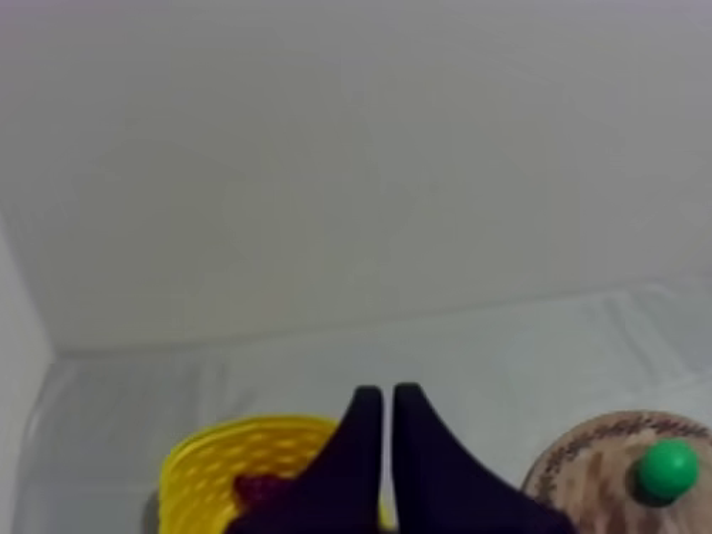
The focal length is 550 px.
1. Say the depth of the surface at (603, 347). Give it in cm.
68.1
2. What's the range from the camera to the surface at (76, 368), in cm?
73.1
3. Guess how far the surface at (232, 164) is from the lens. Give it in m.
0.631
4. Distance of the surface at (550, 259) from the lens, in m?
0.754
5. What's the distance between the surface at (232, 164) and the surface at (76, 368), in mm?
396
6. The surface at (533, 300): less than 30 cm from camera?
No.
